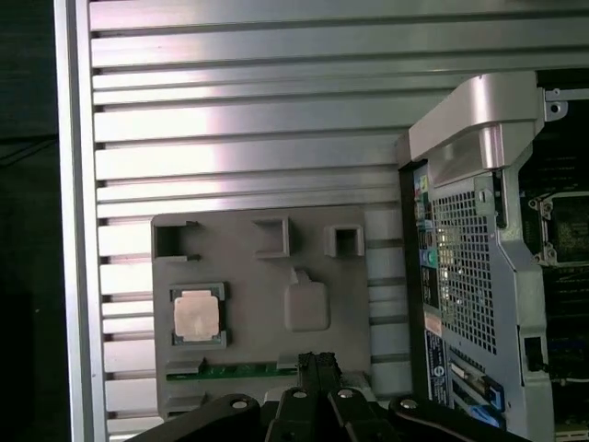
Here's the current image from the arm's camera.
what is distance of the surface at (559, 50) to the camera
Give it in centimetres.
39.1 cm.
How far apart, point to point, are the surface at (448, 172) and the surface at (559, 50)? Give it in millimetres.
243 mm.
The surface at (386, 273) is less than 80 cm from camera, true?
Yes.
